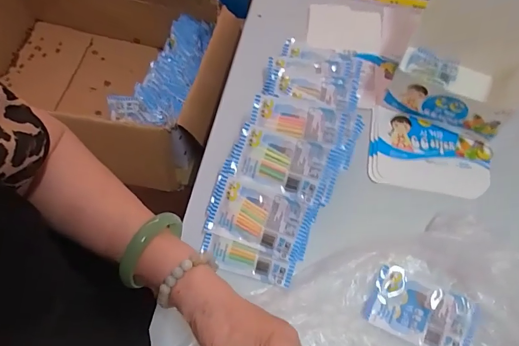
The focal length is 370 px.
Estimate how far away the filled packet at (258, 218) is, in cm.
40.8
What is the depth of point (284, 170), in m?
0.396
